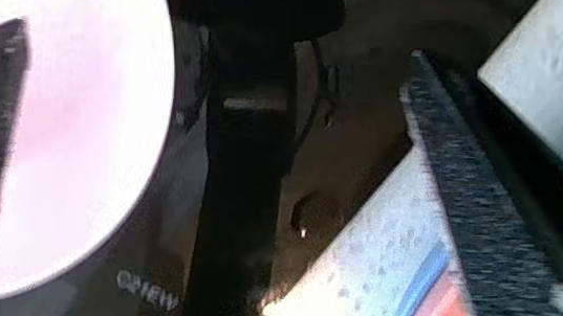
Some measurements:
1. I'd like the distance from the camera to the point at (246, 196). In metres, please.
0.215 m
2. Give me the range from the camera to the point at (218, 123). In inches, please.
7.9 in
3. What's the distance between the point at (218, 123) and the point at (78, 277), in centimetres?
7.1 cm
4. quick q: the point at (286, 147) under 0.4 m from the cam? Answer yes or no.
yes
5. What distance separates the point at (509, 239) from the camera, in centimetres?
9.4 cm
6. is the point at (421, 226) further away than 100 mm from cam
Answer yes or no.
yes
